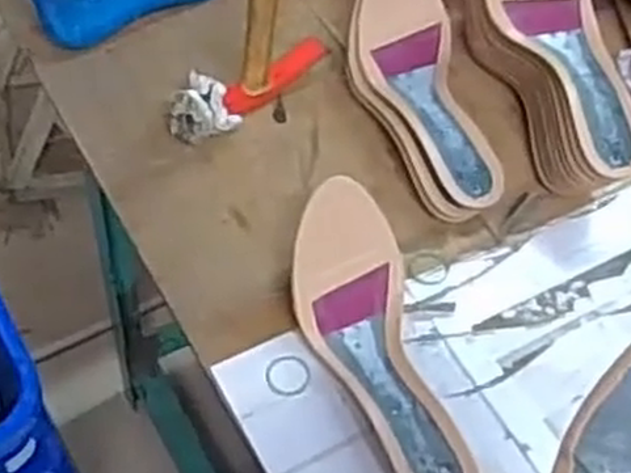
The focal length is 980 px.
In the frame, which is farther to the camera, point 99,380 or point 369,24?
point 99,380

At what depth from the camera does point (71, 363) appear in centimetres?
162.8

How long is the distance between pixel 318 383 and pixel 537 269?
0.662 ft

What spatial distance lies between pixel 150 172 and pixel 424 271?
0.763 feet

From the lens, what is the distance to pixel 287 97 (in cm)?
85.3

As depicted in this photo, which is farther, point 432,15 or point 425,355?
point 432,15

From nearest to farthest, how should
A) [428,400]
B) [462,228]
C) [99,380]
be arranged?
[428,400] → [462,228] → [99,380]

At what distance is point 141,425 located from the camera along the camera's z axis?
150.8 centimetres

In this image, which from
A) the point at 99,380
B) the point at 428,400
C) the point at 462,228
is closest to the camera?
the point at 428,400

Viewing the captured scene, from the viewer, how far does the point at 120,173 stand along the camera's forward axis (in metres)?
0.780

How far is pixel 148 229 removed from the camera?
0.753m

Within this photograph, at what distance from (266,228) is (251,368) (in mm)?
124

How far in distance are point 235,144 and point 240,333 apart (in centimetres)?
17.8

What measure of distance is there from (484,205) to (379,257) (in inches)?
4.48

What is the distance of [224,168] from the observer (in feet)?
2.623

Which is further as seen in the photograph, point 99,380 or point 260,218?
point 99,380

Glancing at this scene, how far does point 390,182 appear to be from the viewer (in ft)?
2.661

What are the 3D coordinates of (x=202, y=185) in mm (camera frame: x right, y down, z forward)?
(-90, -41, 786)

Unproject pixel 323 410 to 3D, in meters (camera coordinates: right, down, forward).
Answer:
(0.005, 0.121, 0.680)

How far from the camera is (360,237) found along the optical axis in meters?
0.717

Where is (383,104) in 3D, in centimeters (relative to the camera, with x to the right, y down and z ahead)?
(5.7, -11.0, 82.0)

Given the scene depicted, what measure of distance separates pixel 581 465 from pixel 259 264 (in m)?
0.427

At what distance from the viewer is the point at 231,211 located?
2.544 feet
